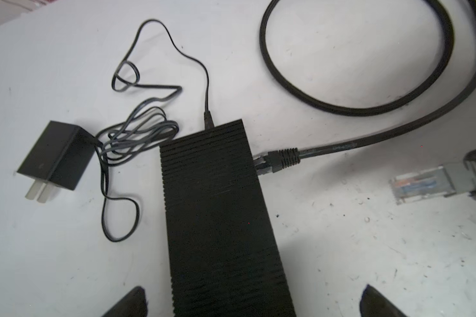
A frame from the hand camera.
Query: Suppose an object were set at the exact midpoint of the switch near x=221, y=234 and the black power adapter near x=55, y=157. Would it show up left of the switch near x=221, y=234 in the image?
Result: yes
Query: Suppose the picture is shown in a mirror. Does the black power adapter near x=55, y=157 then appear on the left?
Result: no
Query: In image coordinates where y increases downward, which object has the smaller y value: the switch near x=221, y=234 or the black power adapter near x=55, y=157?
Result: the black power adapter
